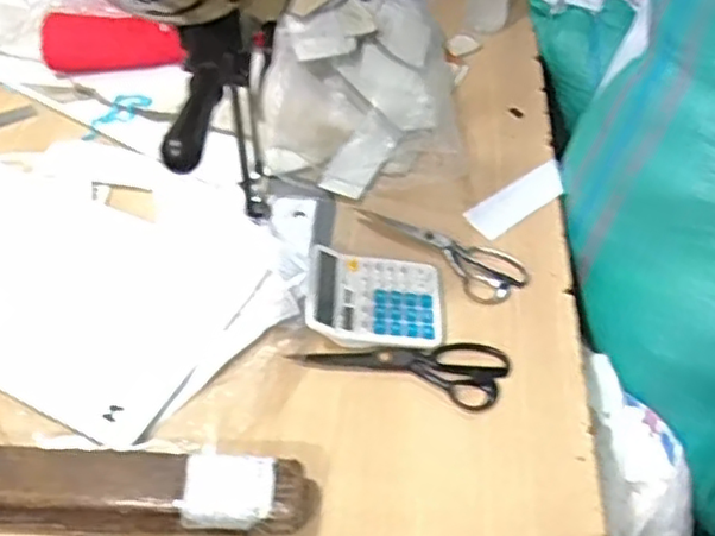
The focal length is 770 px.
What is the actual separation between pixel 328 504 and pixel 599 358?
37.0 centimetres

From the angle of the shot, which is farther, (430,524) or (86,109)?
(86,109)

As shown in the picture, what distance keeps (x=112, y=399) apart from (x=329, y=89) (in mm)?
545

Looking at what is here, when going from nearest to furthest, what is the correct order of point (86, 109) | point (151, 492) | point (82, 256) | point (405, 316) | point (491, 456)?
point (151, 492) → point (491, 456) → point (405, 316) → point (82, 256) → point (86, 109)

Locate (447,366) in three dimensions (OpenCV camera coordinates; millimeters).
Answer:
(92, 101, 790)

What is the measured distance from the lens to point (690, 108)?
2.577 feet

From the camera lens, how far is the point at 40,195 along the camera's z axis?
95.9cm

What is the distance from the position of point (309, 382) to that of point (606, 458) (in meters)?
0.341

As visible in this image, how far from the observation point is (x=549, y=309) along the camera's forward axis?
836 mm

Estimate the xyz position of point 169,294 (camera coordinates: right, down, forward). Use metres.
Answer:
(-0.210, 0.029, 0.861)

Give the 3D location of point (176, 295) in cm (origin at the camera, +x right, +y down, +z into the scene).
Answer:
(-20.1, 3.0, 85.7)

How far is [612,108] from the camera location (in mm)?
890

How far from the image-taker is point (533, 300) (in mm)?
845

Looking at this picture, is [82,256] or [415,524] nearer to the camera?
[415,524]

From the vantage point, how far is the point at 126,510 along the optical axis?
0.647 metres

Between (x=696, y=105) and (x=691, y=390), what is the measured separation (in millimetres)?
296

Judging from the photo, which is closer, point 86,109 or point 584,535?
point 584,535

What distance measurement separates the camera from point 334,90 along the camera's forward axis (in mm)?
1088

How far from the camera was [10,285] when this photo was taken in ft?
2.792

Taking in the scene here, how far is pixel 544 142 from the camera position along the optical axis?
1.044 meters

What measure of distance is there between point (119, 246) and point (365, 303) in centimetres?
31.1

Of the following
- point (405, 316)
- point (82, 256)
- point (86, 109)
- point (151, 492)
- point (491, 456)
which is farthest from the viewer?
point (86, 109)

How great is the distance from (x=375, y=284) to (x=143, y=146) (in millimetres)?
402
